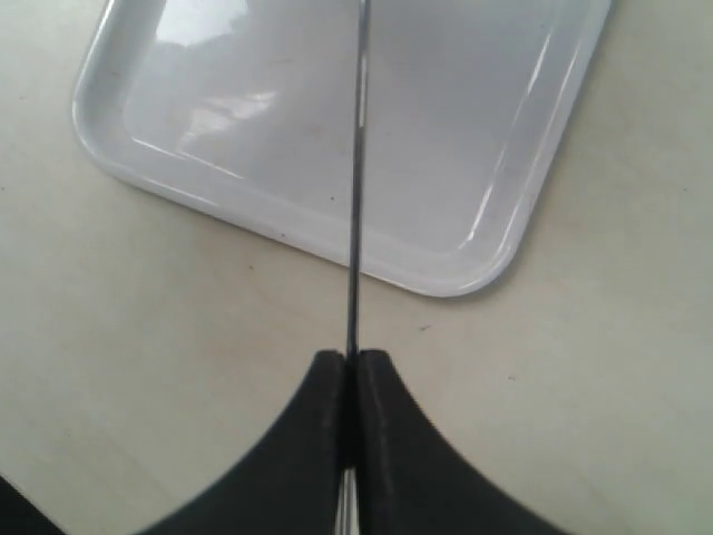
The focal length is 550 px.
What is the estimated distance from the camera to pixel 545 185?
0.219 meters

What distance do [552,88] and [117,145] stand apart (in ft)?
0.588

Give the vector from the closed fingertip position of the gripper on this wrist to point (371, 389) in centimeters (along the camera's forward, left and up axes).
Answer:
(-2.3, -0.3, 0.6)

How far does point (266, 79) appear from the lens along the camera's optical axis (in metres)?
0.230

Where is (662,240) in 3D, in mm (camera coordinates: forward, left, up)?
(215, -119, 2)

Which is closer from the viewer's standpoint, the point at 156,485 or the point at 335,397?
the point at 335,397

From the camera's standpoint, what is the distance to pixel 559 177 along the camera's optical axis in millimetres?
219

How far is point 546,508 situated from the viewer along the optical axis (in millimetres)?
213

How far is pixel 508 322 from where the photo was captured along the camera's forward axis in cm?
21.8

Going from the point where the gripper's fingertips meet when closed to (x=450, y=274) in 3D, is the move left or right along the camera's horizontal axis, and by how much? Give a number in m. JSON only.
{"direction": "right", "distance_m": 0.038}

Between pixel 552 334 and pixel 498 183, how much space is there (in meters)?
0.063

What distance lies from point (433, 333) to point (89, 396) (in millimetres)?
144

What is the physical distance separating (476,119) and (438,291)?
7.1 cm

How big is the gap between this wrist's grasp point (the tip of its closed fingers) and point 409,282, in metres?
0.099

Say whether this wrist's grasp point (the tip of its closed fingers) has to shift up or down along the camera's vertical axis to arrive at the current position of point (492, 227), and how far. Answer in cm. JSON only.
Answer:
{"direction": "up", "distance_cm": 3.9}

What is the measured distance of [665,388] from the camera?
212 millimetres

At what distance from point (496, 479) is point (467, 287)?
0.075 meters

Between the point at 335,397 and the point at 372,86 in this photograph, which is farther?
the point at 372,86

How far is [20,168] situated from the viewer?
23.7 cm

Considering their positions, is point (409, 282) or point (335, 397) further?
point (409, 282)

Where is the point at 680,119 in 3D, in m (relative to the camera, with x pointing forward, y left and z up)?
(0.217, -0.127, 0.049)

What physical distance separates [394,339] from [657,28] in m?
0.161

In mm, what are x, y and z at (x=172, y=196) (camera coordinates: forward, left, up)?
(226, 75, 20)

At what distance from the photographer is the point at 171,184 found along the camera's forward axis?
0.744 ft

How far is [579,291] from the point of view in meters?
0.216
